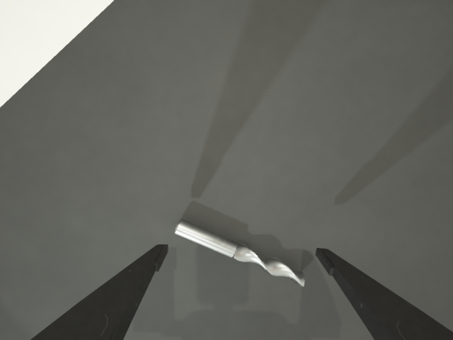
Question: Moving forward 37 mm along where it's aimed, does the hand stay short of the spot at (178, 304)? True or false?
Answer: false

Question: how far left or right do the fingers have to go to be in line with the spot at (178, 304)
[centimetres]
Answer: 4.6 cm left.

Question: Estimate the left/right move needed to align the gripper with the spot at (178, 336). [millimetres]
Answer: Just about 47 mm left.

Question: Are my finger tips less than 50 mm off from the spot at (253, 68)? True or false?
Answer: false

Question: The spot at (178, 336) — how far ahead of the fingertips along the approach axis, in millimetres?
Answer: 17 mm more.

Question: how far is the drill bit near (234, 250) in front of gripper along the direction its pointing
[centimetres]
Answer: 0.8 cm forward.

